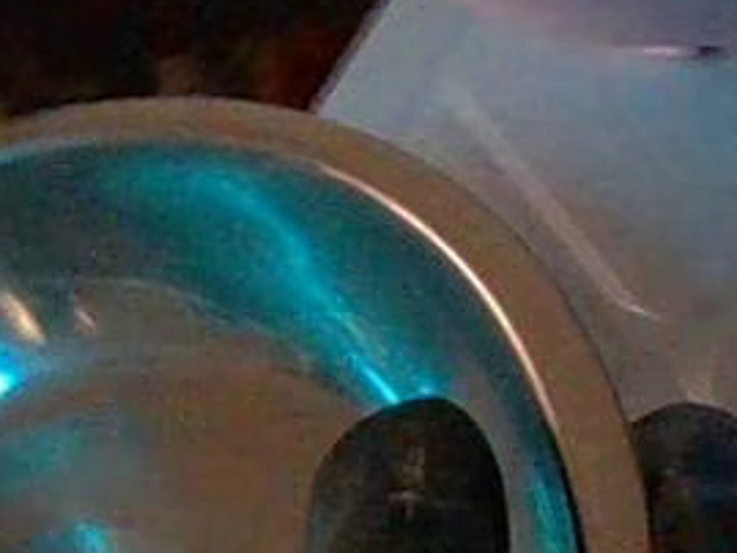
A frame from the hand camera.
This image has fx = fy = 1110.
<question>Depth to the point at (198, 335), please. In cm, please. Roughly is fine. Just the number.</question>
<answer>15</answer>
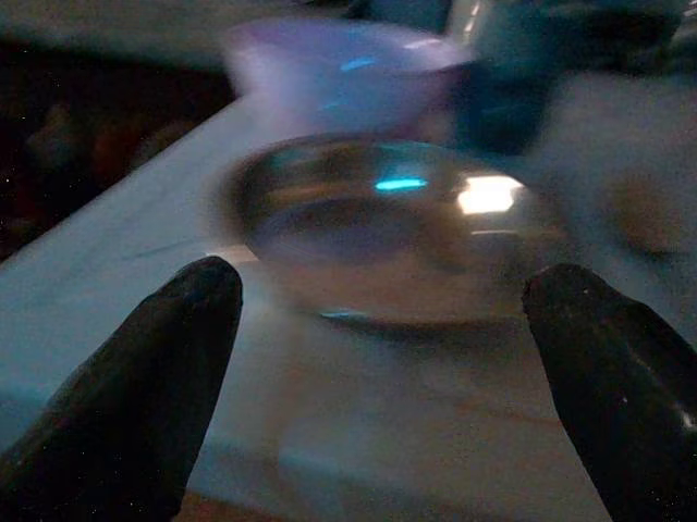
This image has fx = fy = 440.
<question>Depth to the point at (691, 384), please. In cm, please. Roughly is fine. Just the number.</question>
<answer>6</answer>
